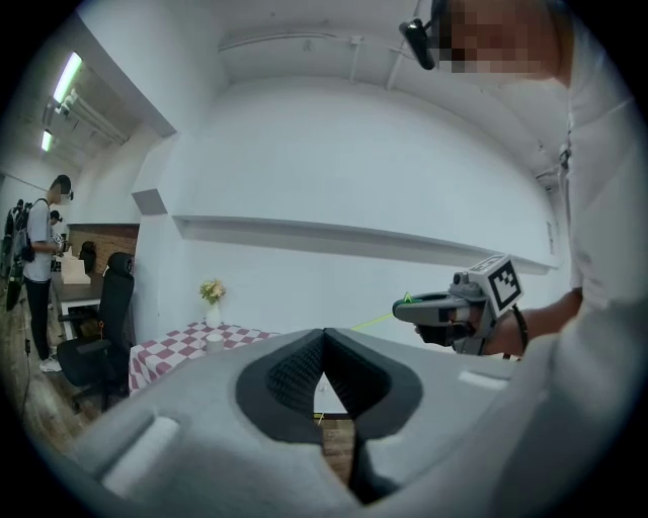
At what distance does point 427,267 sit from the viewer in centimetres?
102.2

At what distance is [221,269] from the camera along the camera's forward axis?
0.97 metres

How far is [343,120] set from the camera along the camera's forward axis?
0.92m

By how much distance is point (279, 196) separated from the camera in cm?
86.0

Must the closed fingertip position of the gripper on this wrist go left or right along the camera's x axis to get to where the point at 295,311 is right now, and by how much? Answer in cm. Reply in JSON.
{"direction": "left", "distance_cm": 20.1}

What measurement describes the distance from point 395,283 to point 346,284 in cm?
34.9

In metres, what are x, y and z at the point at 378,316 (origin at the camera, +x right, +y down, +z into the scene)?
(0.371, 0.406, 0.984)

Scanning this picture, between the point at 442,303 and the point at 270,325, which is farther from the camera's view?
the point at 270,325

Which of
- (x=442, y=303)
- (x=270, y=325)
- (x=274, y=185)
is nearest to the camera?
(x=442, y=303)

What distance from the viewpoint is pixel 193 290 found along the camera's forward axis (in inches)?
37.48

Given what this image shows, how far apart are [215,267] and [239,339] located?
54.3 cm

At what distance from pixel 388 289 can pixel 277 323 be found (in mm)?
787

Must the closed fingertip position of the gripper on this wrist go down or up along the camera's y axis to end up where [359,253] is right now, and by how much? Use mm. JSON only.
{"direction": "up", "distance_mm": 81}

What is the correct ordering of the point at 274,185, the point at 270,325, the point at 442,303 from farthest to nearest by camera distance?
the point at 270,325 → the point at 274,185 → the point at 442,303

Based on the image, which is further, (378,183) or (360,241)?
(360,241)

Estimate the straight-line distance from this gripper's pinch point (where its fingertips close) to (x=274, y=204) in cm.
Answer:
88.3

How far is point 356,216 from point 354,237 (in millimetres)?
191

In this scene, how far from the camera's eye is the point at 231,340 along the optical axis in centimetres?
74.2

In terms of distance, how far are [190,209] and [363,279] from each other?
4.261ft

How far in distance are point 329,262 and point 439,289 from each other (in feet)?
2.92

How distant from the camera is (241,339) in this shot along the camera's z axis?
779 millimetres

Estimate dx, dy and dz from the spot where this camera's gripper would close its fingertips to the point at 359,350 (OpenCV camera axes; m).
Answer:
(0.009, -0.010, -0.046)

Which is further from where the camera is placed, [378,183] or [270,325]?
[270,325]

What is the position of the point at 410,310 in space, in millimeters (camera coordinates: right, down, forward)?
(125, 77, 198)

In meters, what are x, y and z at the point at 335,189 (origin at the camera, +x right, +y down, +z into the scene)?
(0.068, -0.408, 0.871)

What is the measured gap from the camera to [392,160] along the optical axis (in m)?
0.90

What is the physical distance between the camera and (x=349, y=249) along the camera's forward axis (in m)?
1.01
